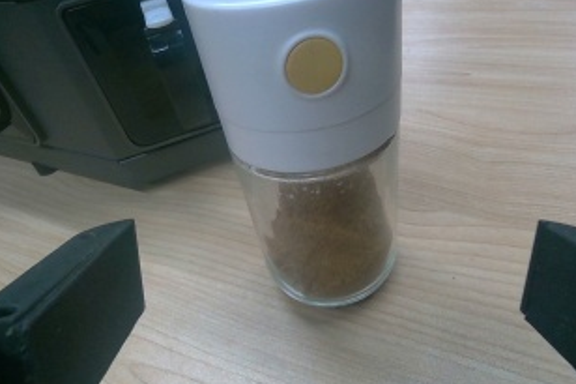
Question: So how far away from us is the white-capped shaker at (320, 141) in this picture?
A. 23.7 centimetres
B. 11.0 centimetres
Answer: B

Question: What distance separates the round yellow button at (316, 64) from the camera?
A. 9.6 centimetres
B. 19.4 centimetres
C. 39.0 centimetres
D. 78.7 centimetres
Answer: A

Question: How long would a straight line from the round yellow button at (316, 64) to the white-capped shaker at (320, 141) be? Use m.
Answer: 0.021 metres.

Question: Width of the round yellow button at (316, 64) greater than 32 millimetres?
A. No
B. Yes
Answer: A

